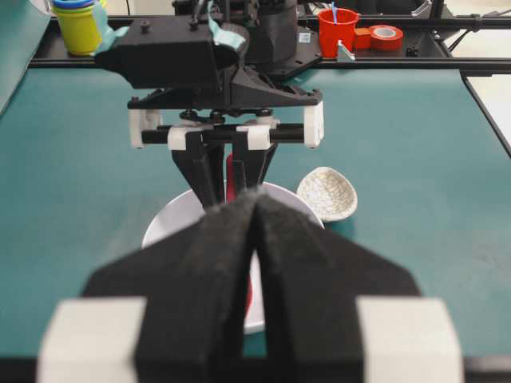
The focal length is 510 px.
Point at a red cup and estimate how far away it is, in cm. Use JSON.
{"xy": [339, 30], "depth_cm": 82.3}
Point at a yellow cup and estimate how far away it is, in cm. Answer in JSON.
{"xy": [78, 24], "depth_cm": 81.3}
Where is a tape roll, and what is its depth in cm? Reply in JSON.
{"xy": [387, 36], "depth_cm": 86.7}
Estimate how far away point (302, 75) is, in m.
0.796
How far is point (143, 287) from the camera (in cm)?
6.1
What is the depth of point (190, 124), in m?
0.355
